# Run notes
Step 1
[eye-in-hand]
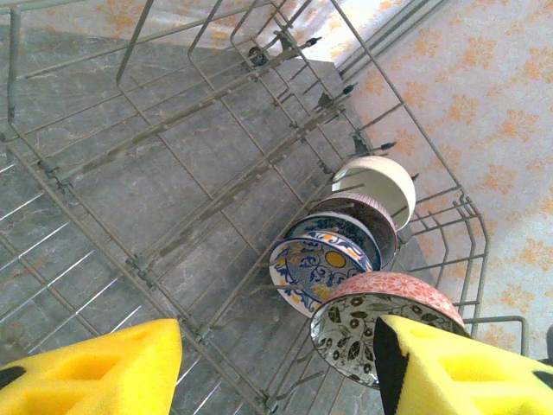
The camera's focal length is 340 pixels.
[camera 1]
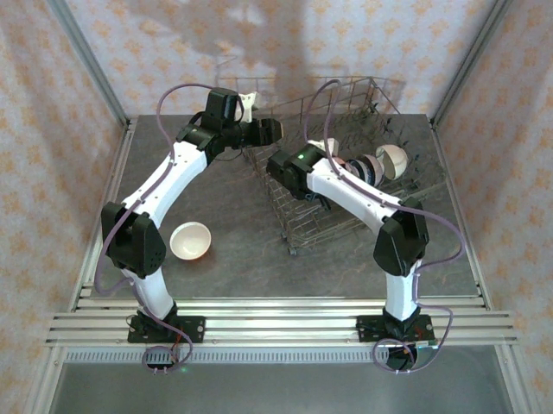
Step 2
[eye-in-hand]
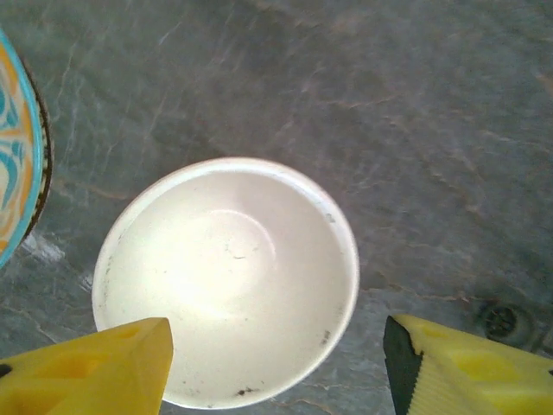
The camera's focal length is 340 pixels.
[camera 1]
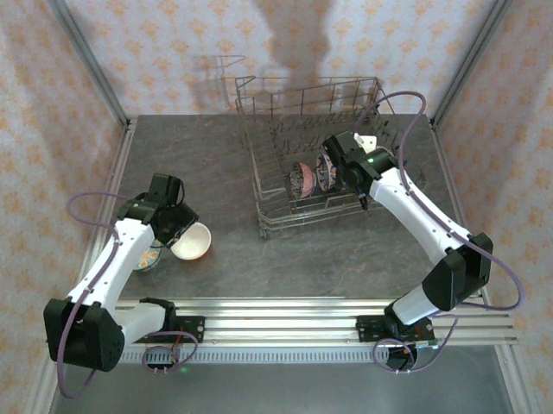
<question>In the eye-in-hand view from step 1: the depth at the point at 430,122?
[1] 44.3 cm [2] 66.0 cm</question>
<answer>[2] 66.0 cm</answer>
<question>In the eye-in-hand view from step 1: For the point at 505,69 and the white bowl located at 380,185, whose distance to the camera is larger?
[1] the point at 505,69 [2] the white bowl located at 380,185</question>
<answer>[1] the point at 505,69</answer>
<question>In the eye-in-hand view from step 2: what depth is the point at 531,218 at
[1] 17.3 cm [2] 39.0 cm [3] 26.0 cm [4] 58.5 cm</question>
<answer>[3] 26.0 cm</answer>
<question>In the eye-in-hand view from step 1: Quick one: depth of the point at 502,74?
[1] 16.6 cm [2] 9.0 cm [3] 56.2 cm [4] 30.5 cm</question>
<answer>[3] 56.2 cm</answer>
